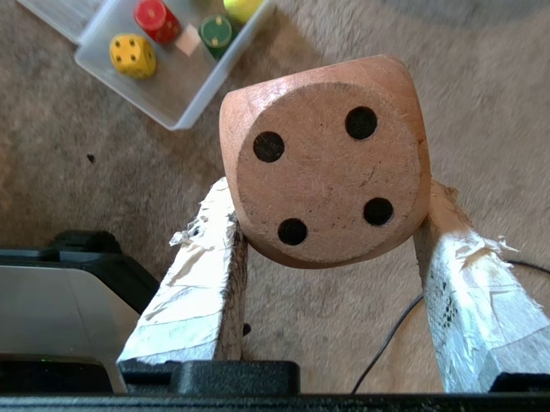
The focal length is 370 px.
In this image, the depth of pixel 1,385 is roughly 40.4 centimeters.
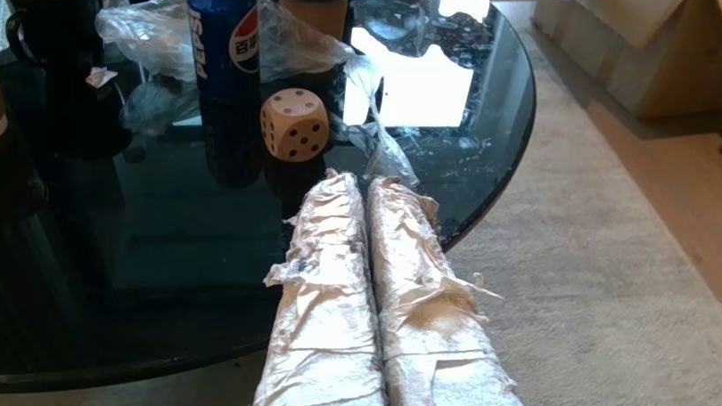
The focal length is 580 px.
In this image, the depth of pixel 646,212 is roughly 119.5 centimeters.
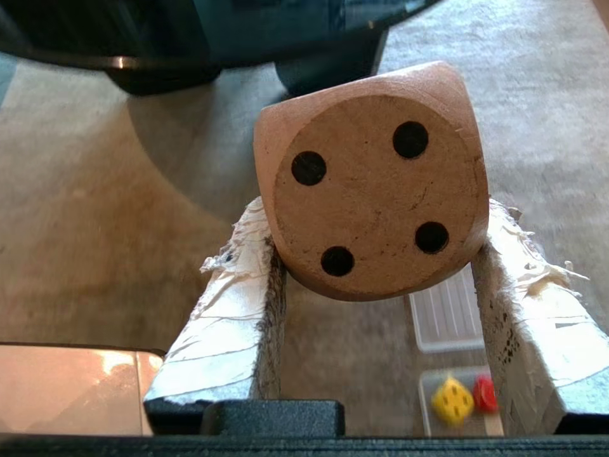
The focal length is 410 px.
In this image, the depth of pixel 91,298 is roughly 80.3 centimeters.
